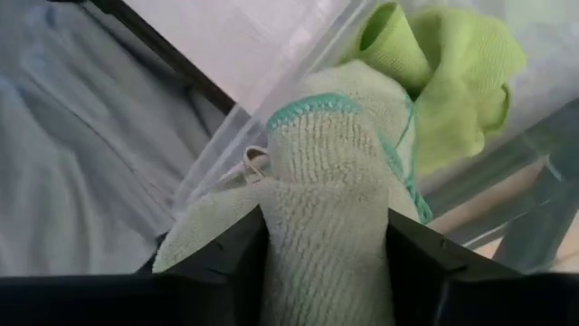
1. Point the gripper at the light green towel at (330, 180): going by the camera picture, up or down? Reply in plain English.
In my own camera frame, to point at the light green towel at (330, 180) I have to go up.
